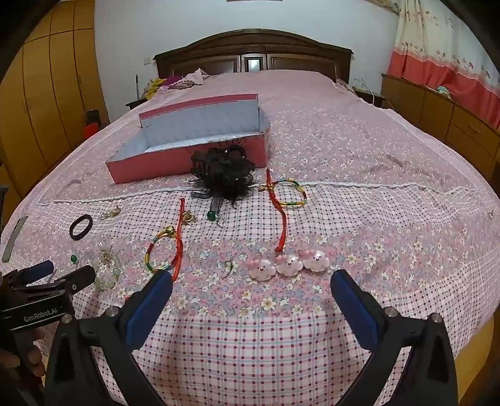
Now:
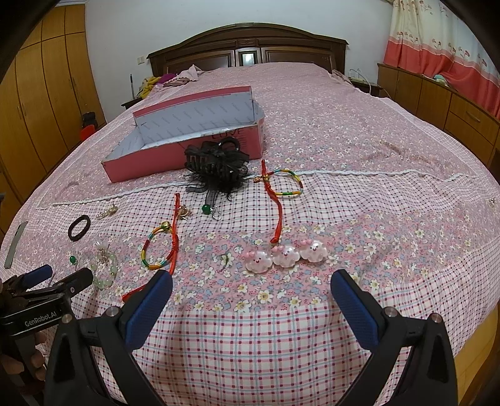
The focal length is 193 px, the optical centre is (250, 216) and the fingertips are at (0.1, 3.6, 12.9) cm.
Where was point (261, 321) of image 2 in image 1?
[264, 328]
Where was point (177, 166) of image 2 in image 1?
[182, 171]
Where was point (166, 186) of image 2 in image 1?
[170, 191]
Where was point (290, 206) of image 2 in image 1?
[294, 216]
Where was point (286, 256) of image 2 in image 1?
[289, 265]
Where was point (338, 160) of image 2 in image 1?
[341, 171]
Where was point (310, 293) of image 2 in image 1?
[312, 301]
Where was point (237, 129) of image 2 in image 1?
[244, 137]
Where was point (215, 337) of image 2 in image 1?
[219, 342]
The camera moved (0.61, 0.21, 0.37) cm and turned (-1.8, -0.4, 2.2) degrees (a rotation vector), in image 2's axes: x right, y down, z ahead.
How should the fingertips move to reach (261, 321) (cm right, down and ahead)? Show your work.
Same point in image 1: (264, 328)
Lens distortion: too large to triangulate
Depth ≈ 11.5 cm
Right of the camera ≈ 0.7 cm
Down from the camera ≈ 7.0 cm
Offset = (right, down, depth) - fingertips = (0.7, 7.0, 11.5) - (0.1, 3.6, 12.9) = (0.6, 3.4, -1.4) cm
Between the fingers? no
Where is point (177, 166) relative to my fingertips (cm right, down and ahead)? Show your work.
Same point in image 1: (182, 171)
Lens distortion: small
Without the rotation = (182, 171) rotated by (1.8, 0.4, -2.2) degrees = (181, 167)
Parallax in x = 181 - 177 = 4 px, too small to triangulate
Depth ≈ 26.4 cm
Right of the camera ≈ -10.7 cm
Down from the camera ≈ -7.5 cm
Offset = (right, down, depth) - fingertips = (-10.7, -7.5, 26.4) - (0.1, 3.6, 12.9) = (-10.8, -11.1, 13.5) cm
Between the fingers? no
